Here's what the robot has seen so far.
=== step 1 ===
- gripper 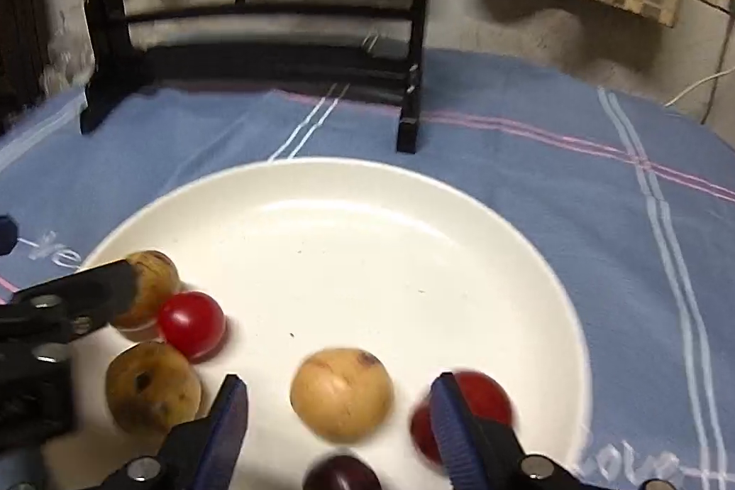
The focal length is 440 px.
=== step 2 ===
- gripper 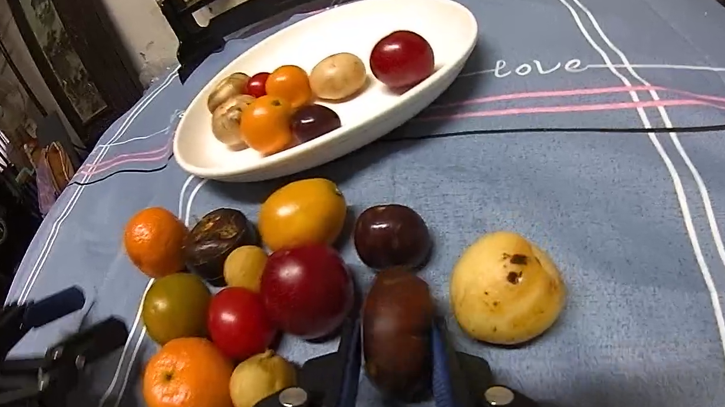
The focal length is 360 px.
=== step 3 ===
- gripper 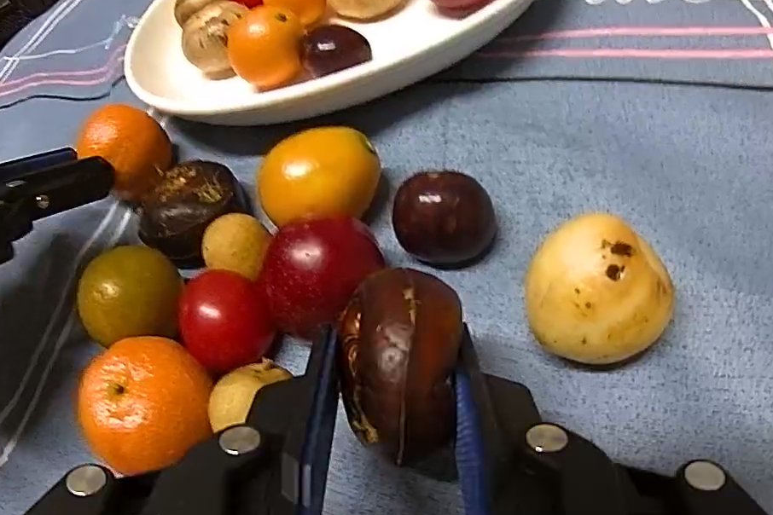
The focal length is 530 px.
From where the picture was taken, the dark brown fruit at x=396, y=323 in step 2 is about 106 mm away.
